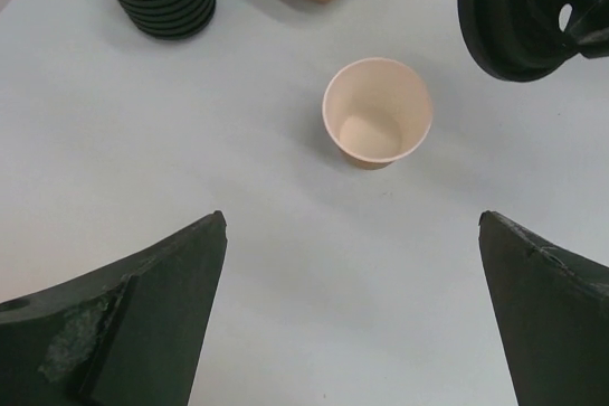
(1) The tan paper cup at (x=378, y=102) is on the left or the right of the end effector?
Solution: Right
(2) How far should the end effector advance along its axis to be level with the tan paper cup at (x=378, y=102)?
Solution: 24.5 cm
